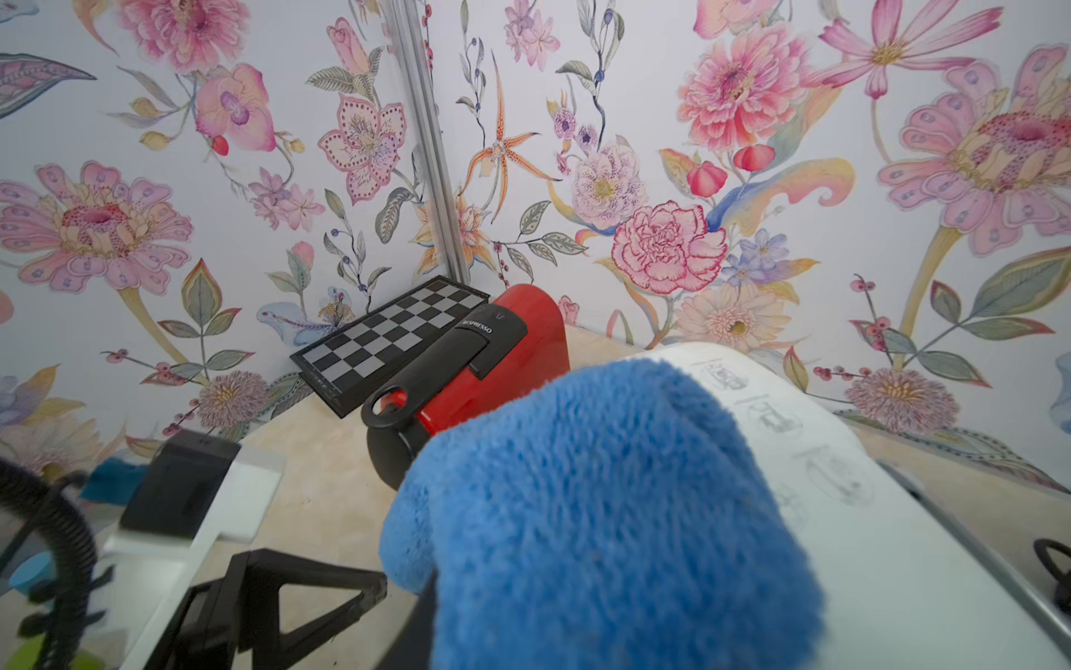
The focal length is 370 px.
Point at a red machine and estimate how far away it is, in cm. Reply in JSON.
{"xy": [500, 354], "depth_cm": 31.6}
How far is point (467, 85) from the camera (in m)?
0.619
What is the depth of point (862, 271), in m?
0.406
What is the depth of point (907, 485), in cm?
14.4
